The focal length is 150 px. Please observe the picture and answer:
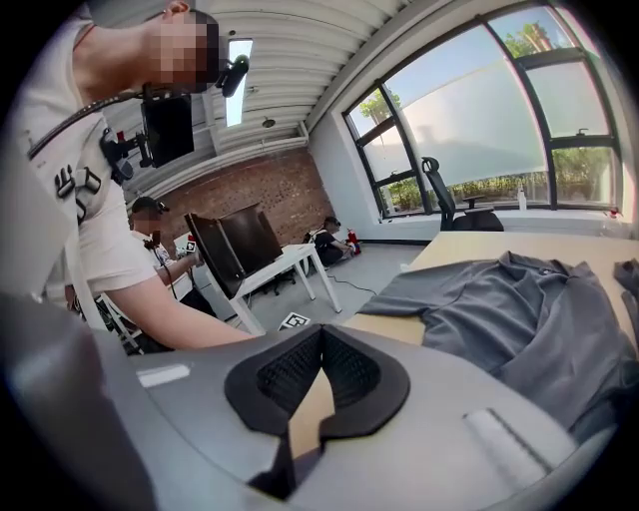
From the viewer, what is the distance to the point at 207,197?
2.24 meters

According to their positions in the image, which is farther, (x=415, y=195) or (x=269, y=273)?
(x=415, y=195)

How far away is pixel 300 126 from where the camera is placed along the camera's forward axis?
100.55 inches

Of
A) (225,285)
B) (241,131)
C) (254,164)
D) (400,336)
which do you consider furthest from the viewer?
(254,164)

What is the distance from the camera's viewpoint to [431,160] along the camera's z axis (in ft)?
3.61

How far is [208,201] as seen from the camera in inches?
89.07

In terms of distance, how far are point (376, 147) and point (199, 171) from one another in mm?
2993

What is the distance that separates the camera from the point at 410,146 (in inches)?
65.47

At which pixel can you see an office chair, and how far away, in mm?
(439, 195), 1052 mm

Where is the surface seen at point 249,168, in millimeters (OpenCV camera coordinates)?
(-1484, -1627, 2552)

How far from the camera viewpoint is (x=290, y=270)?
2.93 m

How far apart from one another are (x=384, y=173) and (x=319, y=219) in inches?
65.26

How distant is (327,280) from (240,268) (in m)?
0.76

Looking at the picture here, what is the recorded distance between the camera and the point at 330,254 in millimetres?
2456

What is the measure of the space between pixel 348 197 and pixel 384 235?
1028 millimetres

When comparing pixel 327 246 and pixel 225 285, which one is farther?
pixel 327 246

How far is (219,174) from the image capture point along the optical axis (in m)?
2.30

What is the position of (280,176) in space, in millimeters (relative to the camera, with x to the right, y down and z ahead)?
(-922, -1550, 2856)

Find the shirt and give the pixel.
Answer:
(518,309)
